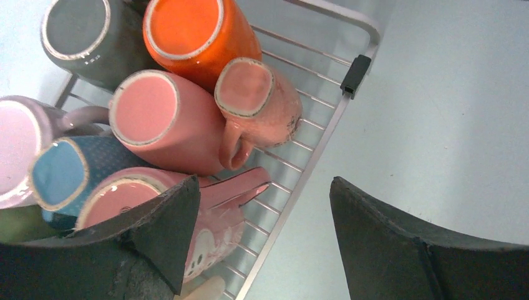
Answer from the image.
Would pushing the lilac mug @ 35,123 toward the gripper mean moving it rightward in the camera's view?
yes

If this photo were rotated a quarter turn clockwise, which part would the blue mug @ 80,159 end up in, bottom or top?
top

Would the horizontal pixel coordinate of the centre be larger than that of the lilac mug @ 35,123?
yes

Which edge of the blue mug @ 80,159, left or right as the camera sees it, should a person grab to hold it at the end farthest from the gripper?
left

